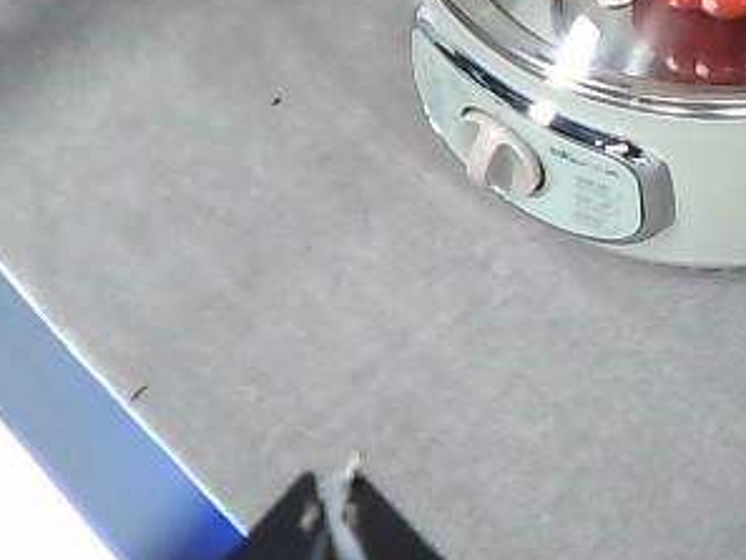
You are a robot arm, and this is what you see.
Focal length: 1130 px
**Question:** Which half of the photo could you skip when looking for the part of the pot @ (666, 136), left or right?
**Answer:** Left.

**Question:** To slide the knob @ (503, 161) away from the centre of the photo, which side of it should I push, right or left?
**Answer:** Left.

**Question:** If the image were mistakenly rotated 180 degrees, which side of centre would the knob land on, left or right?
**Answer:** Left.

